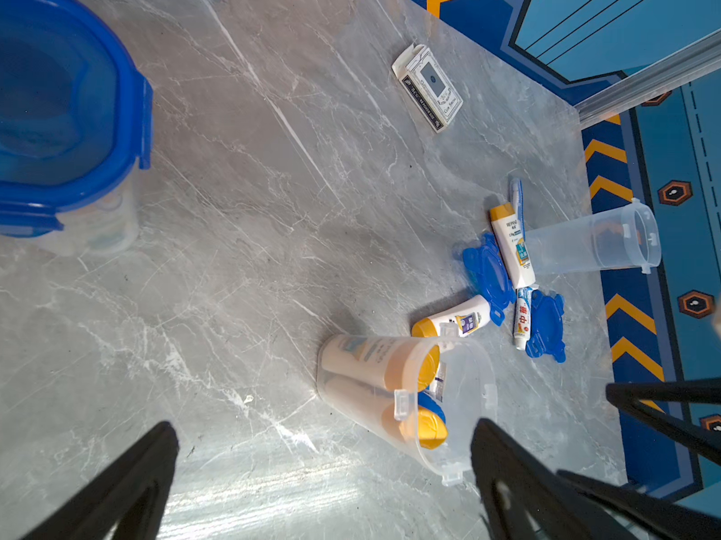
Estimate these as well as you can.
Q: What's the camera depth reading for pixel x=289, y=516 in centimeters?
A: Close to 26.4 cm.
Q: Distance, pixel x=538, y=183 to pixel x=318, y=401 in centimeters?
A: Around 53.7 cm, point to point.
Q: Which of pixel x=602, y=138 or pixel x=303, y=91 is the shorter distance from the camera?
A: Pixel x=303, y=91 is closer to the camera.
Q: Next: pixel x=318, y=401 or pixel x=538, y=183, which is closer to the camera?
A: That's pixel x=318, y=401.
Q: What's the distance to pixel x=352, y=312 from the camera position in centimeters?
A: Approximately 32.7 cm.
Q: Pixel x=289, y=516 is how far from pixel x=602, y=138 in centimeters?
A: About 90.3 cm, straight-line.
